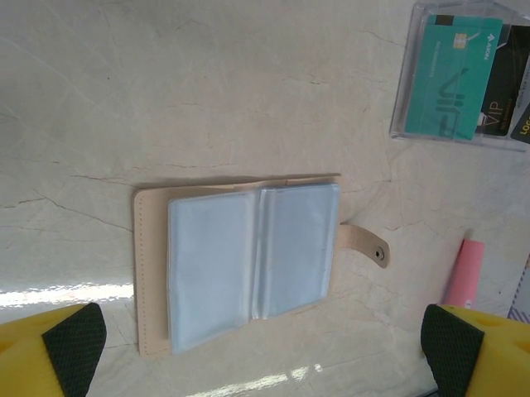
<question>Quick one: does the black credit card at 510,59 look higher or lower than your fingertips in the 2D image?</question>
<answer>The black credit card at 510,59 is higher in the 2D image.</answer>
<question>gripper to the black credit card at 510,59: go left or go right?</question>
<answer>The answer is right.</answer>
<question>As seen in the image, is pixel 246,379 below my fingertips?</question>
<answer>Yes.</answer>
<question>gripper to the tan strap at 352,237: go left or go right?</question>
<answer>The answer is right.</answer>
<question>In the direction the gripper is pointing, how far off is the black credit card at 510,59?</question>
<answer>About 21.4 cm along the axis.</answer>
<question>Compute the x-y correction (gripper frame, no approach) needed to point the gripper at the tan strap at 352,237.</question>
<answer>To center the tan strap at 352,237 on the tool axis, the gripper moves 7.7 cm to the right and 7.7 cm down.</answer>
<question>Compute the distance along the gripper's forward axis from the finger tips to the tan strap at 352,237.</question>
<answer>16.4 cm or so.</answer>
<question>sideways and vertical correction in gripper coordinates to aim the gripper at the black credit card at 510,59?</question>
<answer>The gripper should go 20.1 cm to the right and 6.0 cm up.</answer>
